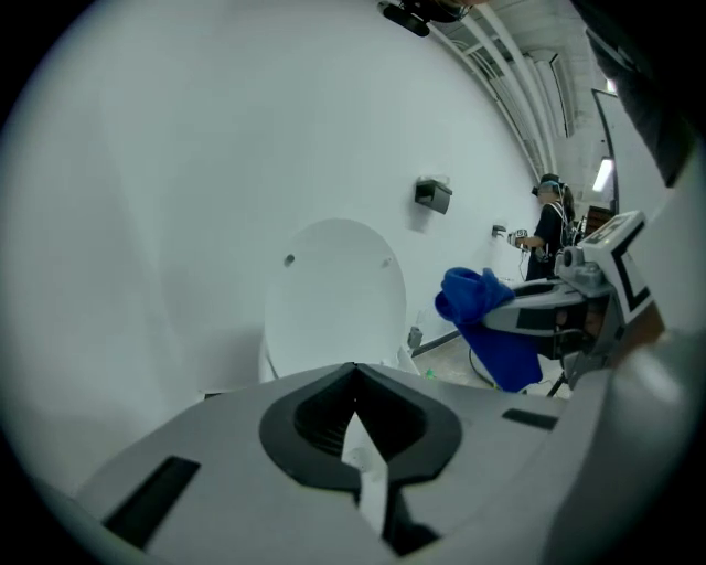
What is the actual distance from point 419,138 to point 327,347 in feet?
3.278

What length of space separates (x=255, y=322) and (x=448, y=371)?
4.089 ft

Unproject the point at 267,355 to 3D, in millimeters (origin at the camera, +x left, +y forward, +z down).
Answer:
(177, 305, 153)

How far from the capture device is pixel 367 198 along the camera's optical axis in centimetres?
63.3

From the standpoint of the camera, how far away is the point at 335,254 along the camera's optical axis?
358 millimetres

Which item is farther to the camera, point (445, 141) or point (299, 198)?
point (445, 141)

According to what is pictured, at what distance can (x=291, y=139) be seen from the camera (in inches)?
17.45

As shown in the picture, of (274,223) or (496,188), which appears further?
(496,188)

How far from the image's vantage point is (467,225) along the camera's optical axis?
3.258 ft

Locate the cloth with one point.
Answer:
(506, 351)

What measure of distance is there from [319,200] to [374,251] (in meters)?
0.318

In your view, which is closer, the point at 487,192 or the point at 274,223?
the point at 274,223

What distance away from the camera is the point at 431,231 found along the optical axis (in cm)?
84.4

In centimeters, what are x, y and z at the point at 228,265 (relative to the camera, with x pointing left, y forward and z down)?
(41.3, 47.6, -5.5)

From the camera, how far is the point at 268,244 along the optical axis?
0.520 meters

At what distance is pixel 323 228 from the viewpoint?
0.334 meters

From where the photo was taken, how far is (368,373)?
9.3 cm

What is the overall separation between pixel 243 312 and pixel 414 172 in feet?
3.131
